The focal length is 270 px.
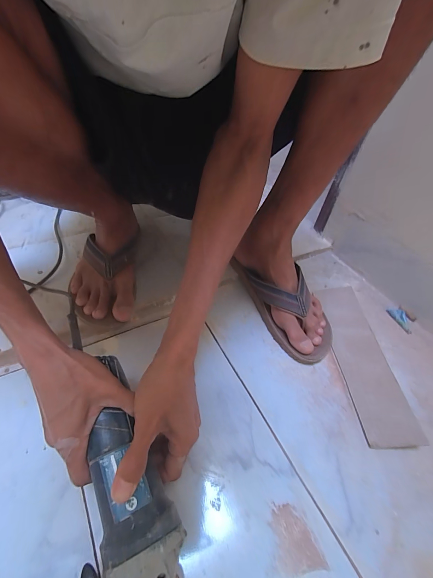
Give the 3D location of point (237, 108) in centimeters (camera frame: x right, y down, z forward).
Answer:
(2.2, -19.3, 30.5)

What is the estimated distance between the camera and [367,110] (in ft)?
0.987

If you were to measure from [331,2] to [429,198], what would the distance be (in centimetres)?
33.1

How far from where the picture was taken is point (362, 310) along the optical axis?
509 millimetres

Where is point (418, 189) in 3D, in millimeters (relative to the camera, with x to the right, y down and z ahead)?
(317, -153, 445)

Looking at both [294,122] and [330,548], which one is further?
[294,122]

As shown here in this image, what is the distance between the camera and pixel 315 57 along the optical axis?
0.766 feet

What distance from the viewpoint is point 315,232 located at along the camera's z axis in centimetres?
67.4

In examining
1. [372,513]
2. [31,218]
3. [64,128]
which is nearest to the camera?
[64,128]

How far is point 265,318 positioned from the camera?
1.602ft

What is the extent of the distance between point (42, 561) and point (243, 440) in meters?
0.248

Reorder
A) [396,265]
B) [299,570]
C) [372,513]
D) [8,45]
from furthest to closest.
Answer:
[396,265]
[372,513]
[299,570]
[8,45]

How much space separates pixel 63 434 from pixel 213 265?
0.753 ft

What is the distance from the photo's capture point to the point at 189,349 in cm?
28.2

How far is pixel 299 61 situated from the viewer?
236mm

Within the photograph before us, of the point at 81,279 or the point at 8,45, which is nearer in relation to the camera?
the point at 8,45

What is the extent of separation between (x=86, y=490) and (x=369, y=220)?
642mm

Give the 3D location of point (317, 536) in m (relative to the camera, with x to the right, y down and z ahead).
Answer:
(0.113, 0.279, 0.287)

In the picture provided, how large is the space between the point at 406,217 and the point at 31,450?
2.183 ft

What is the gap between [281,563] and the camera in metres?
0.268

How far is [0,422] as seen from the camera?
337mm

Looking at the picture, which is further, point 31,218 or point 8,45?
point 31,218

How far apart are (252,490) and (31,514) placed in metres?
0.253
